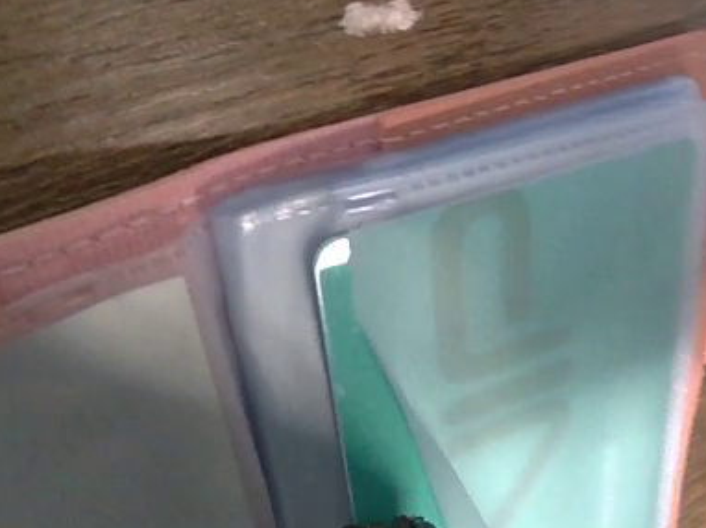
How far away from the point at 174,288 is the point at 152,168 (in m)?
0.012

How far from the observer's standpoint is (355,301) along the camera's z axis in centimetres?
7.9

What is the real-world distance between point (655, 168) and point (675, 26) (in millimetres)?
22

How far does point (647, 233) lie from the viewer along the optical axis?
97 mm

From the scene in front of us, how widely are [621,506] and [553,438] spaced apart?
25 millimetres

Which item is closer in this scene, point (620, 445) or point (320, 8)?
point (320, 8)

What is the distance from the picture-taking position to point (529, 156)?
85 millimetres

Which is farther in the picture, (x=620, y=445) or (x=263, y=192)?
(x=620, y=445)

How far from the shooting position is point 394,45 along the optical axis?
0.266ft

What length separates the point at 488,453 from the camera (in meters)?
0.096

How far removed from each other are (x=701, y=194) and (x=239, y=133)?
6.6cm

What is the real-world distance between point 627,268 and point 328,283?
0.148 ft

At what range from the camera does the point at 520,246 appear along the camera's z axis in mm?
87

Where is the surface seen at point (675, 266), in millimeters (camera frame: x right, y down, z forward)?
(47, 0, 102)

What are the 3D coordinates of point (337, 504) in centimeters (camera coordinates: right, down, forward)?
(-0.2, 3.0, 8.8)

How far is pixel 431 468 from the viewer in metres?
0.092

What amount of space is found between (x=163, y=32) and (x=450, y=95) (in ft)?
0.111

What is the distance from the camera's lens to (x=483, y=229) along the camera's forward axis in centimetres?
8.4

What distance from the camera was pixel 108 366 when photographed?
70 mm

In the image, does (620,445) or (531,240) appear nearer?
(531,240)

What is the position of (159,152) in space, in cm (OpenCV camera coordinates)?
(-1.9, -1.1, 7.3)
